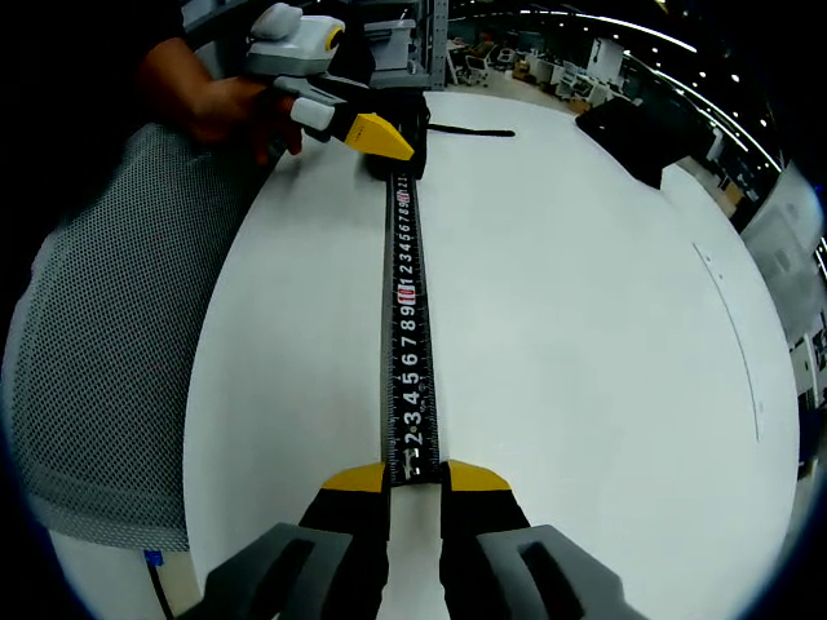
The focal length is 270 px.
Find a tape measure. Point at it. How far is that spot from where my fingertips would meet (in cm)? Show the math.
Where the fingertips would meet: pixel (423, 452), depth ≈ 12.5 cm
Tape measure: pixel (411, 435), depth ≈ 11.2 cm
Ahead = object depth - fingertip depth = 11.2 - 12.5 = -1.3 cm
Right of the fingertips ≈ -0.6 cm
Down from the fingertips ≈ -1.5 cm
Distance = √(ahead² + right² + down²) = √((-1.3)² + (-0.6)² + (-1.5)²) = 2.1 cm
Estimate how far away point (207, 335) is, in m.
0.158
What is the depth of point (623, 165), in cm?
27.5
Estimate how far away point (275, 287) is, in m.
0.174
